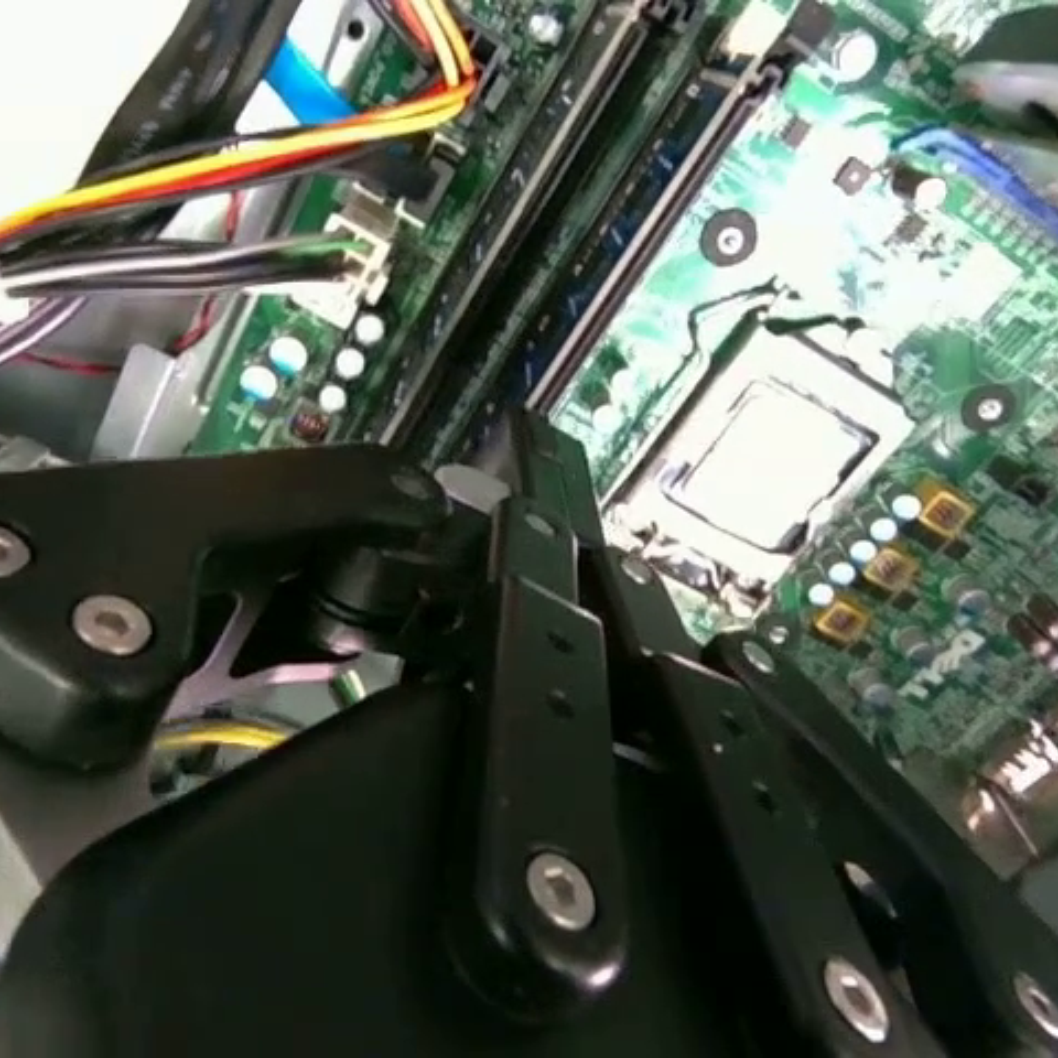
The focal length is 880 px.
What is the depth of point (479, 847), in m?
0.06
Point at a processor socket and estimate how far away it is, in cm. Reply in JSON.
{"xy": [785, 430], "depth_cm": 19.6}
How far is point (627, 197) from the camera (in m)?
0.17
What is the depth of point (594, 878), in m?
0.07
